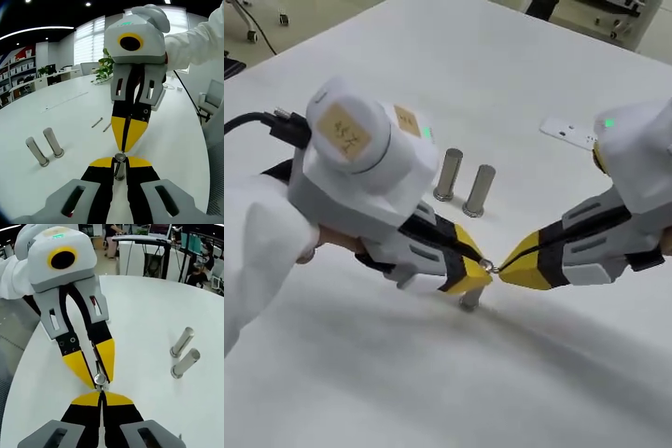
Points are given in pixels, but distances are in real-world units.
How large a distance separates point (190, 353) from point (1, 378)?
37.8cm

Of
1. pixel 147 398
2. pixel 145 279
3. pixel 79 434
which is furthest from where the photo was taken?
pixel 145 279

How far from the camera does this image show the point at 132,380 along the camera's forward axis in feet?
0.598

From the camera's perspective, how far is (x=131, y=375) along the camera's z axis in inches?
7.39

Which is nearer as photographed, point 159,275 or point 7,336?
point 7,336

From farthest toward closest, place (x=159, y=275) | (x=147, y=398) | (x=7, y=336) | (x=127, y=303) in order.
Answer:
(x=159, y=275)
(x=127, y=303)
(x=7, y=336)
(x=147, y=398)

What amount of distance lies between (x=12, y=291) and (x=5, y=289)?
18 millimetres

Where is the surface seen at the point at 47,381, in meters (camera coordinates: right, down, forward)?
(-0.112, 0.081, 0.175)

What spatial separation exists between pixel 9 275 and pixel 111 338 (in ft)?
0.679

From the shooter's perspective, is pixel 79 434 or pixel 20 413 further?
pixel 20 413

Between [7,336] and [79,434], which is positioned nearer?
[79,434]

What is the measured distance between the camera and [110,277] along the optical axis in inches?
16.93

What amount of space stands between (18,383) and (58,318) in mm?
172

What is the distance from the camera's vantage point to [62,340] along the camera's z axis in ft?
0.380

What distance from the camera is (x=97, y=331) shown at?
127 mm

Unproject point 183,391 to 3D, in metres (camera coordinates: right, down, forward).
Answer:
(0.129, 0.093, 0.164)

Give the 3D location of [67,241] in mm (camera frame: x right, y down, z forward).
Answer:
(-33, -80, 71)

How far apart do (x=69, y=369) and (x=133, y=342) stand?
0.430ft

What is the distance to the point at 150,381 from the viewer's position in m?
0.180

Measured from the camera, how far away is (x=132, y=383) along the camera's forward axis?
0.179 m

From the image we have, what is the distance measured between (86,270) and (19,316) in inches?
9.35

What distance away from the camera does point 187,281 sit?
1568 millimetres

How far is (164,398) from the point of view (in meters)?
0.161
